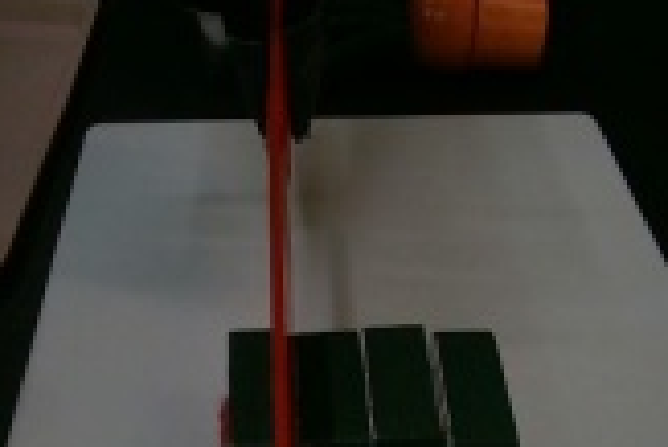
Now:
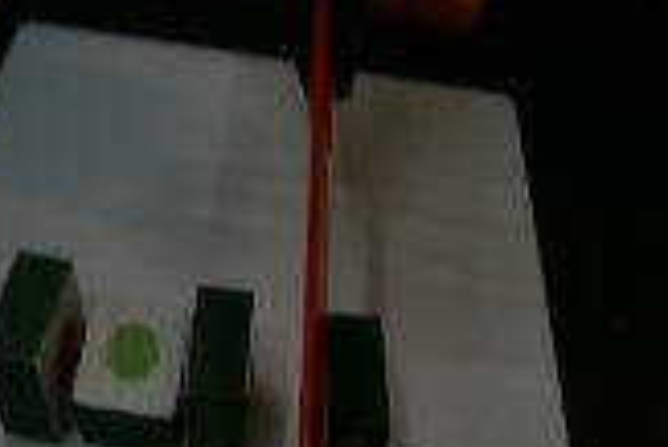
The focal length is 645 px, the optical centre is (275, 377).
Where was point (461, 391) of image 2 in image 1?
[620, 401]
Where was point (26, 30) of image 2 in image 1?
[95, 132]
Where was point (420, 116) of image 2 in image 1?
[504, 146]
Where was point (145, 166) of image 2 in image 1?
[243, 237]
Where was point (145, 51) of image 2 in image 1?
[219, 131]
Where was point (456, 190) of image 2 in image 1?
[560, 208]
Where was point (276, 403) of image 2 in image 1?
out of view
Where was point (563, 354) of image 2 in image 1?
out of view
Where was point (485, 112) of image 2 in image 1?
[567, 132]
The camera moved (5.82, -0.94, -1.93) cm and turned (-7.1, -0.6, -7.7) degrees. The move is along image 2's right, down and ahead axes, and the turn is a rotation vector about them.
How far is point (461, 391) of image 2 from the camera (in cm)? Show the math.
In image 1: (620, 401)
Lens distortion: small
With the camera's turn undone = (620, 401) rotated by (7.1, 0.6, 7.7) degrees = (627, 368)
Disparity in x = 627 - 461 = 166 px
Pixels from centre = 627 - 275 = 352 px
Depth = (focal length × move right - pixels from centre × move ahead) / disparity = (645 × 5.82 - 352 × (-1.93)) / 166 = (3753.9 - (-679.36)) / 166 = 4433.26 / 166 = 26.7 cm
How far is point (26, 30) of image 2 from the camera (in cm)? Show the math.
In image 1: (95, 132)
Lens distortion: small, but non-square pixels can throw off triangulation
Depth by eye ≈ 33.6 cm
